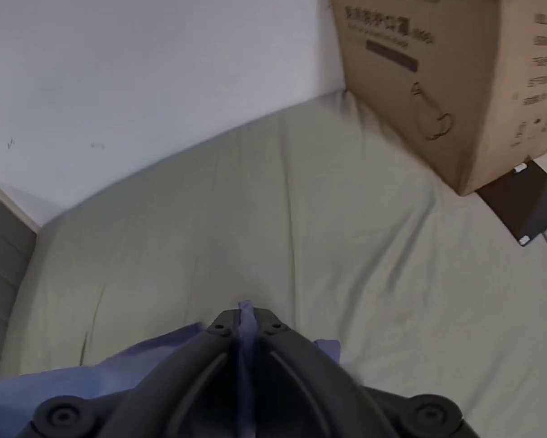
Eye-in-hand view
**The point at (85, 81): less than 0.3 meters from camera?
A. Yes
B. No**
B. No

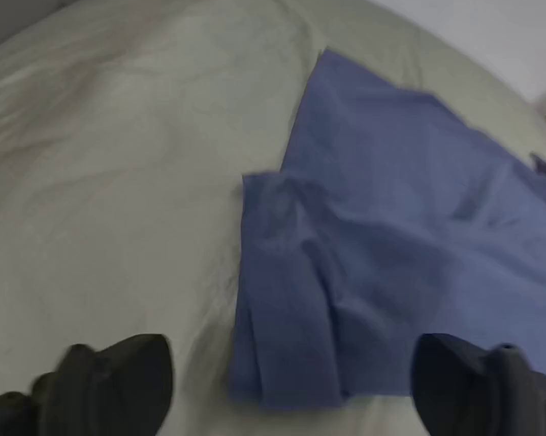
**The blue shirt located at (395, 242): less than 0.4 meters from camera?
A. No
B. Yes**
B. Yes

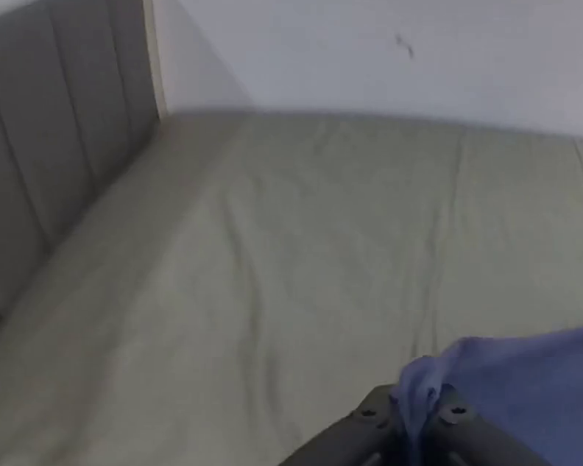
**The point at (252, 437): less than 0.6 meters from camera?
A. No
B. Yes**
B. Yes

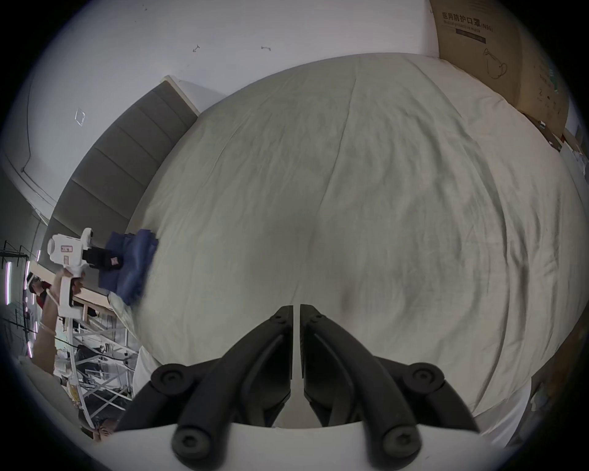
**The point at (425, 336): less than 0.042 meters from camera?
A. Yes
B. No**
B. No

